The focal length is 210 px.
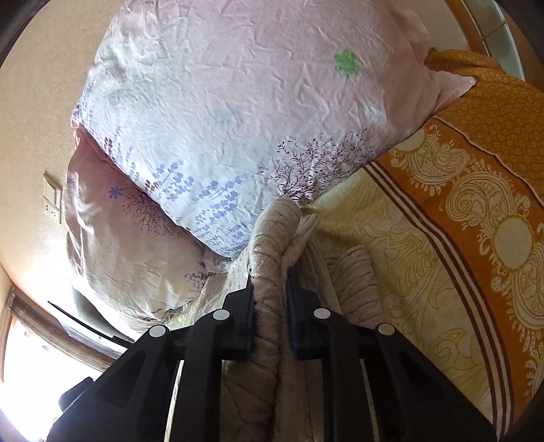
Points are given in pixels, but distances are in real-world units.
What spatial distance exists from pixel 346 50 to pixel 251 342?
0.190m

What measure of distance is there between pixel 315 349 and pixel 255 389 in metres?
0.030

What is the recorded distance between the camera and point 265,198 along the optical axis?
0.216 m

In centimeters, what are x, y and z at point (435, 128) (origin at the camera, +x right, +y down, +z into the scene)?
(15.9, -8.9, 14.1)

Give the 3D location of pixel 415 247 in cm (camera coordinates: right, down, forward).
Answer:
(10.4, 1.9, 12.4)

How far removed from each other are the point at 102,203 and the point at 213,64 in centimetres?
26.5

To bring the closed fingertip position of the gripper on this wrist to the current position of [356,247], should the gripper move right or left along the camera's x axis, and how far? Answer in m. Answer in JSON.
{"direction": "right", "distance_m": 0.066}

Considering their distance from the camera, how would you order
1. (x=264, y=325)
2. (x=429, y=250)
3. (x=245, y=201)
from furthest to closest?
(x=245, y=201) → (x=429, y=250) → (x=264, y=325)

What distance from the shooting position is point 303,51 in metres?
0.113

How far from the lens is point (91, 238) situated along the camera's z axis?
0.831ft

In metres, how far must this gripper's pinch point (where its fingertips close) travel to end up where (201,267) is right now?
0.241

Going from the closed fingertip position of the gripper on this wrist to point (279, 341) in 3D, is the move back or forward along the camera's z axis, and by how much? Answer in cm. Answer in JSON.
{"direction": "back", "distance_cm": 4.8}

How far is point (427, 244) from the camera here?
11.8cm

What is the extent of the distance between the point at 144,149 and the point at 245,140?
4.51 inches

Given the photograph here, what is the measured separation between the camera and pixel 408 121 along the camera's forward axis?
153 mm

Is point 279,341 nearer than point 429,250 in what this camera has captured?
Yes

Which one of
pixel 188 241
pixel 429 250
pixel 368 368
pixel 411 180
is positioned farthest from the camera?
pixel 188 241

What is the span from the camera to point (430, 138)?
14.3cm

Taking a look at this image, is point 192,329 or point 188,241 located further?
point 188,241

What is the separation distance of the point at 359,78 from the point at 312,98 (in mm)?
43

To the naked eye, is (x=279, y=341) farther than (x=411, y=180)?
No

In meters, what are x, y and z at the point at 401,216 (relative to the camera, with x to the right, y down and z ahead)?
(0.107, -0.004, 0.149)

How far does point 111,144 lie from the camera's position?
0.650ft

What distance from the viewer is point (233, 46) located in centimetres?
11.2

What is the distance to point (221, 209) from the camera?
0.231 meters

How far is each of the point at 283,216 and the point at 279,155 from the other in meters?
0.073

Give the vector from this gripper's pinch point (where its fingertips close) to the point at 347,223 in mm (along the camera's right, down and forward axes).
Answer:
(70, -34, 59)
